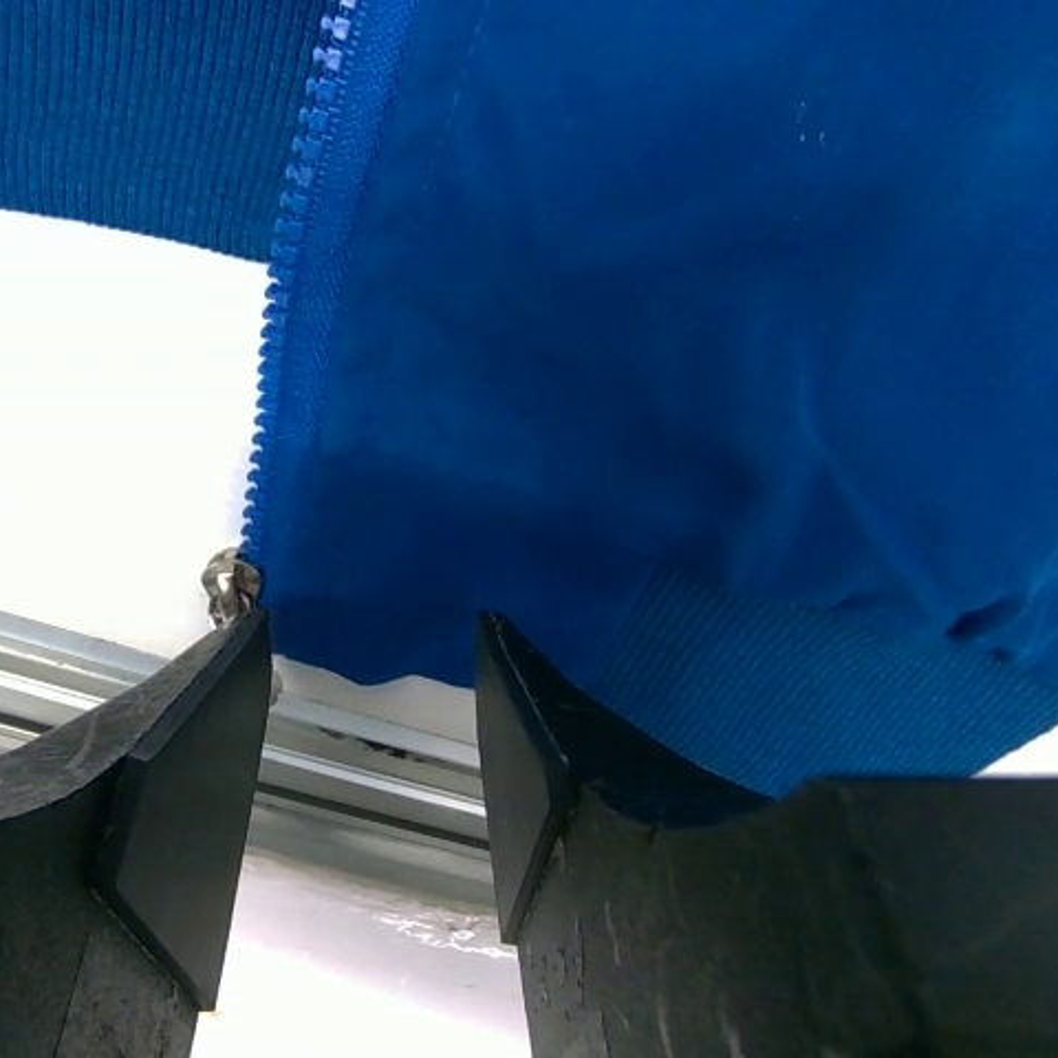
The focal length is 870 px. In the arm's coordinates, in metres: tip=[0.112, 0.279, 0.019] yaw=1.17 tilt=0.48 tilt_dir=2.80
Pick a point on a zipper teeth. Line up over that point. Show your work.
Zipper teeth: pixel (322, 89)
Spot straight below the gripper: (371, 614)
Offset right in the picture ≈ -0.005 m
Offset up in the picture ≈ 0.084 m
Picture right, in the arm's axes = (cos(yaw), sin(yaw)) = (cos(1.17), sin(1.17)) = (0.390, 0.921)
Picture up, in the arm's axes = (-sin(yaw), cos(yaw)) = (-0.921, 0.390)
Move = offset right * picture right + offset up * picture up = -0.005 * (0.390, 0.921) + 0.084 * (-0.921, 0.390) = (-0.079, 0.028) m
Target = tip + move = (0.112, 0.279) + (-0.079, 0.028) = (0.033, 0.307) m
Length of the move = sqrt((-0.079)^2 + 0.028^2) = 0.084 m
Already lined up (within 0.02 m)? 0.084 >= 0.02, so no
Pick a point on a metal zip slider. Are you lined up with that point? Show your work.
Metal zip slider: pixel (230, 578)
Spot straight below the gripper: (371, 614)
Offset right in the picture ≈ -0.026 m
Offset up in the picture ≈ 0.007 m
Picture right, in the arm's axes = (cos(yaw), sin(yaw)) = (cos(1.17), sin(1.17)) = (0.390, 0.921)
Picture up, in the arm's axes = (-sin(yaw), cos(yaw)) = (-0.921, 0.390)
Move = offset right * picture right + offset up * picture up = -0.026 * (0.390, 0.921) + 0.007 * (-0.921, 0.390) = (-0.017, -0.021) m
Target = tip + move = (0.112, 0.279) + (-0.017, -0.021) = (0.095, 0.258) m
Length of the move = sqrt((-0.017)^2 + (-0.021)^2) = 0.027 m
Lined up (within 0.02 m)? 0.027 >= 0.02, so no
